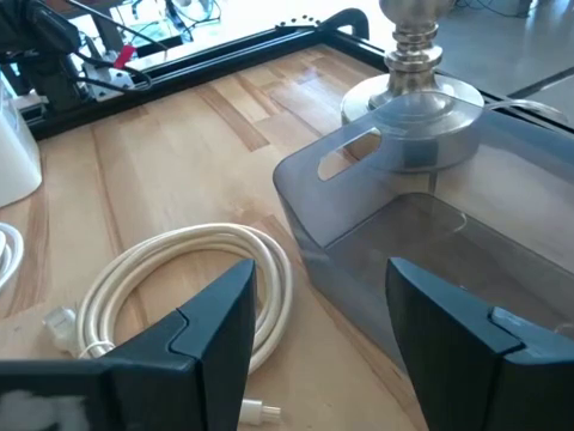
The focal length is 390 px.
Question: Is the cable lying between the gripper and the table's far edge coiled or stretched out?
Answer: It is coiled into a loop.

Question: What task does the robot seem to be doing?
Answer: It seems to be about to pick up the cable, perhaps to put it in the bin.

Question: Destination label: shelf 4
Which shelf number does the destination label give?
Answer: Shelf 4

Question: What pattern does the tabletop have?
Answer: Wood grain in joined strips

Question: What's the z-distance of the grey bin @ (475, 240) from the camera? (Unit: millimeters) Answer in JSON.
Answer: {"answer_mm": 272}

